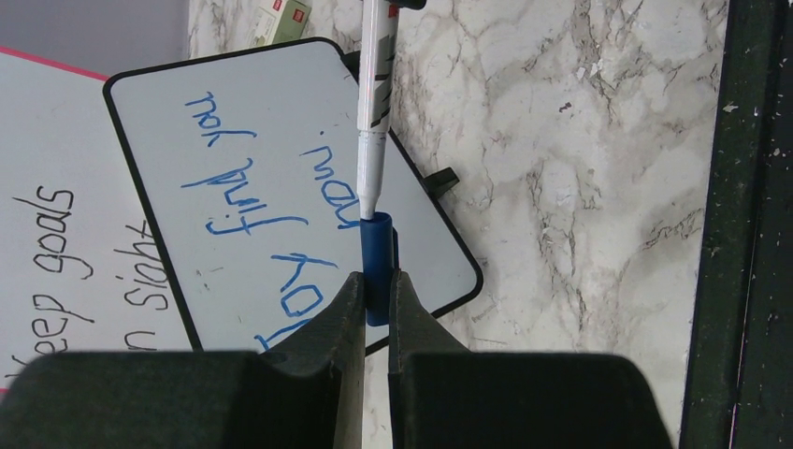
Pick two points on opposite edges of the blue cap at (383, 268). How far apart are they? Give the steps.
True span ≈ 1.0 cm
Edge pixels: (363, 270), (394, 267)
Span in the image = √((394 − 363)² + (270 − 267)²) = 31 px
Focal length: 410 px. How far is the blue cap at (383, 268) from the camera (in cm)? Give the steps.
Distance = focal length × true span / span in the image = 410 × 1.0 / 31 = 13.2 cm
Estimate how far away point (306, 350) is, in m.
0.077
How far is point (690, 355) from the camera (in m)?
0.259
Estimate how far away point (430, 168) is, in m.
0.377
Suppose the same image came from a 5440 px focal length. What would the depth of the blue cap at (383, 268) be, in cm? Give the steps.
Distance = focal length × true span / span in the image = 5440 × 1.0 / 31 = 175.5 cm
